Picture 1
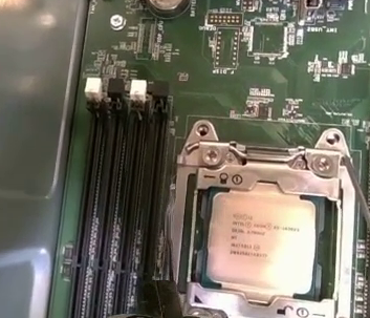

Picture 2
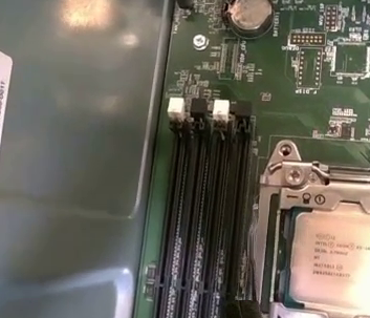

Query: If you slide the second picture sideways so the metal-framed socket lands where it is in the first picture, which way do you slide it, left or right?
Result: left
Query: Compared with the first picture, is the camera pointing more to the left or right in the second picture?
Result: left
